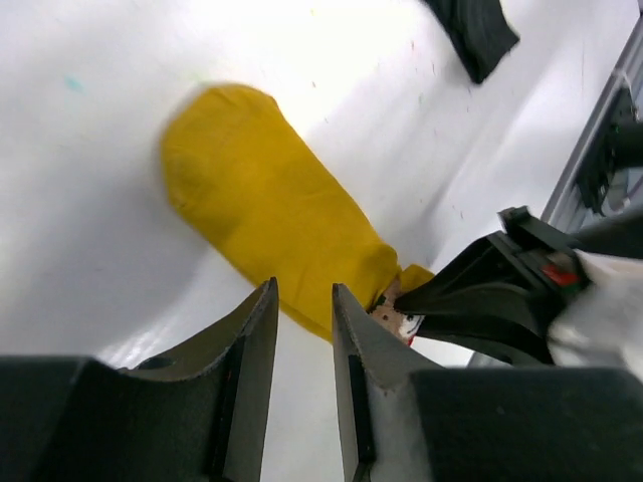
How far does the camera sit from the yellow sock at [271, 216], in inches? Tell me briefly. From the lens, the yellow sock at [271, 216] is about 8.8 in away.
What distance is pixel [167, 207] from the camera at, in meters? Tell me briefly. Seen from the camera, pixel [167, 207] lies at a depth of 0.193 m.
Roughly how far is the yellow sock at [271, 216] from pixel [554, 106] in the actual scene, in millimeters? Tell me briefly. The distance from the yellow sock at [271, 216] to pixel [554, 106] is 391 mm.
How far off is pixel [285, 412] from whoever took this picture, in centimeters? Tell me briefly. Looking through the camera, pixel [285, 412] is about 24.4 cm away.
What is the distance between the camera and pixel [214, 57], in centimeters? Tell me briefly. Measured from the camera, pixel [214, 57] is 20.3 cm away.
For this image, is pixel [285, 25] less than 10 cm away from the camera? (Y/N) N
